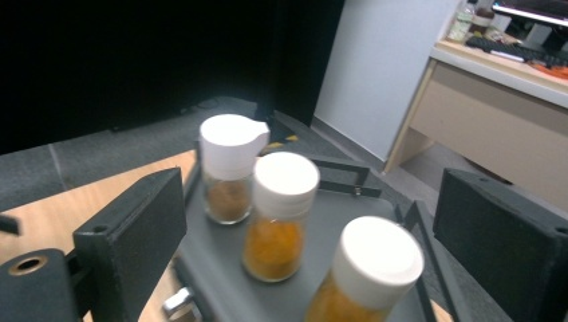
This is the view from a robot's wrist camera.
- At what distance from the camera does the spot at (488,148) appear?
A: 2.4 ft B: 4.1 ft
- B
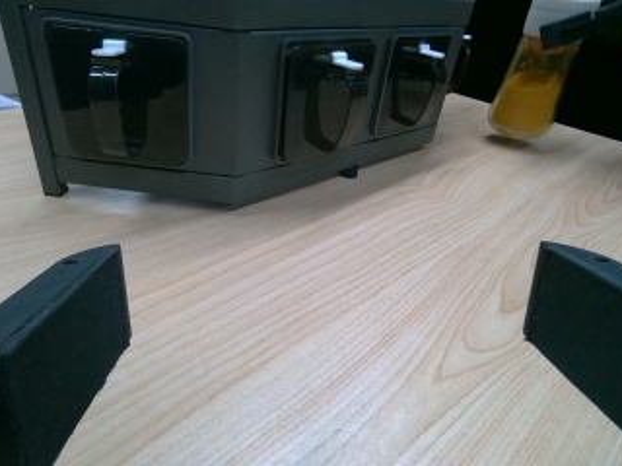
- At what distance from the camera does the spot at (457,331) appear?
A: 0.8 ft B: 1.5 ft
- A
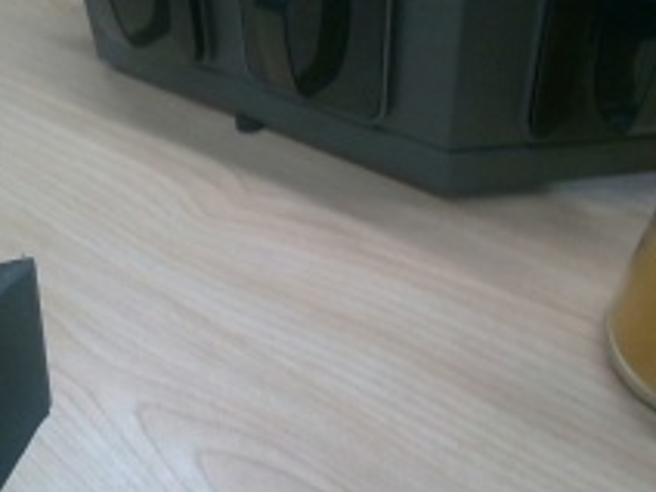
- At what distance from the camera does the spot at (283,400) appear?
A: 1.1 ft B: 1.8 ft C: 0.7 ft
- C
